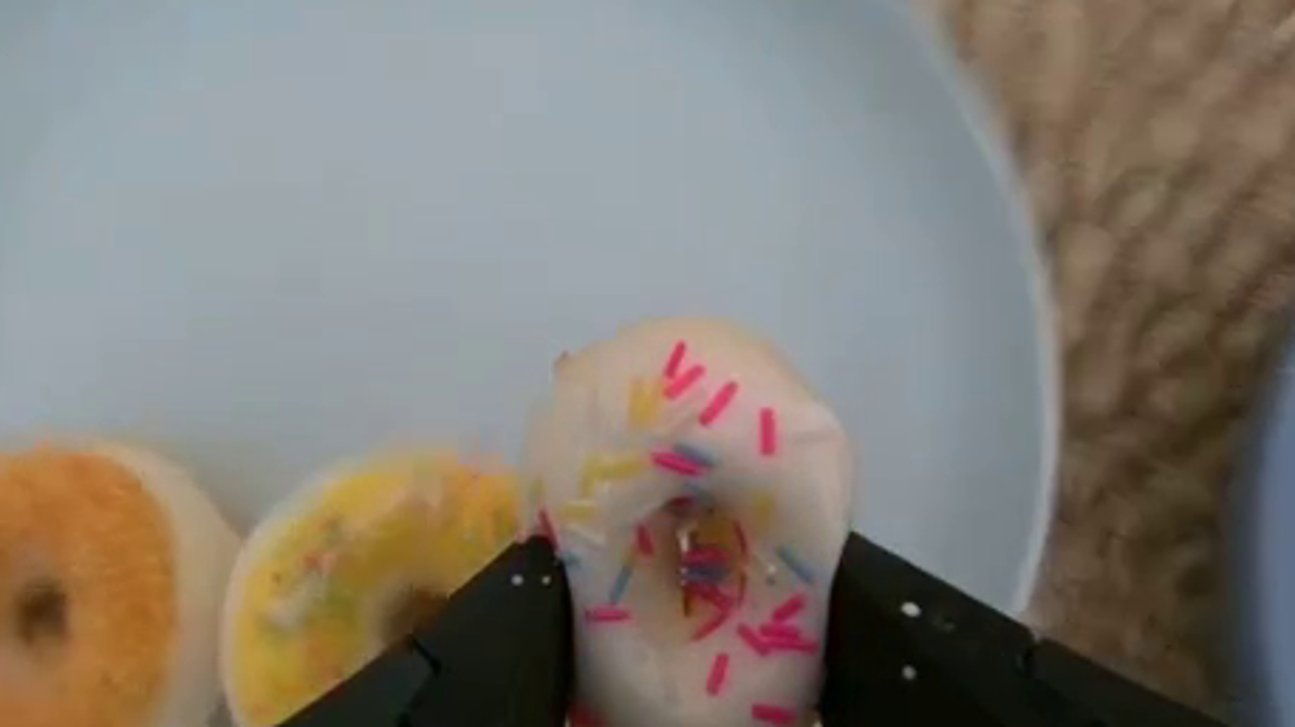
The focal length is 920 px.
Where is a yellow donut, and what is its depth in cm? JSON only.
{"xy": [363, 603], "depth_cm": 11.2}
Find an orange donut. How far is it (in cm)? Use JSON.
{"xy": [26, 592], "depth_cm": 10.7}
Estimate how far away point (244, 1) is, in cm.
15.1
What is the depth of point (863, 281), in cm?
14.6
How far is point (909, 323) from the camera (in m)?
0.14
